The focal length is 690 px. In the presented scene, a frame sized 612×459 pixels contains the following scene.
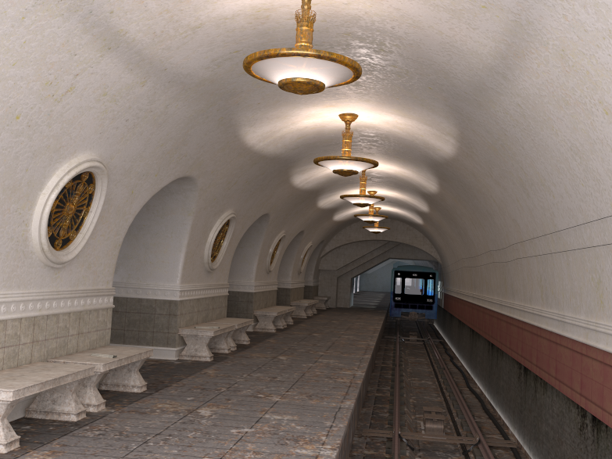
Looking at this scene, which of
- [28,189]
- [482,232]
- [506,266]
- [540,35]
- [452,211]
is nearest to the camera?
[540,35]

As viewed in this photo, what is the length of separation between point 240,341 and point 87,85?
892 cm

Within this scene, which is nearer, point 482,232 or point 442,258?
point 482,232

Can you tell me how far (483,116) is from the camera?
25.8ft

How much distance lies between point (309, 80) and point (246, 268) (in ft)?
40.0

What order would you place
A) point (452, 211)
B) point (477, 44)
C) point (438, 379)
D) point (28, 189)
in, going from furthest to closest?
point (438, 379), point (452, 211), point (28, 189), point (477, 44)

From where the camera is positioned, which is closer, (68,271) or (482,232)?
(68,271)

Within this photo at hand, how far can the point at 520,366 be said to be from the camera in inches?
452

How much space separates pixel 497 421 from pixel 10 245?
9.65 m

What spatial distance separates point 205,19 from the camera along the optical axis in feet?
20.8

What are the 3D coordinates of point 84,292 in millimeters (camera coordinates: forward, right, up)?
(8059, -2550, -730)

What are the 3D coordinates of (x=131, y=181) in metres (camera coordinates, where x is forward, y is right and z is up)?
(8.45, -2.11, 0.58)

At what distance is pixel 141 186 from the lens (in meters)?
8.78

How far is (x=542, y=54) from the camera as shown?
17.3 feet

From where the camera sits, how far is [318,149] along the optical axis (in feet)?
43.3

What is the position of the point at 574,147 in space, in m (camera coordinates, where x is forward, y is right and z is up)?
(6.07, 2.37, 0.72)

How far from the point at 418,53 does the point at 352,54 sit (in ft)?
2.94

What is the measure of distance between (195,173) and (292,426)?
4.53 m

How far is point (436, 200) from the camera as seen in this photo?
16935mm

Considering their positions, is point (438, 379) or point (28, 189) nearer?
point (28, 189)

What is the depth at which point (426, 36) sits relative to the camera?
6.51m

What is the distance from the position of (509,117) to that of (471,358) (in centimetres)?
1290

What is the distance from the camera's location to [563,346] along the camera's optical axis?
8.19 metres
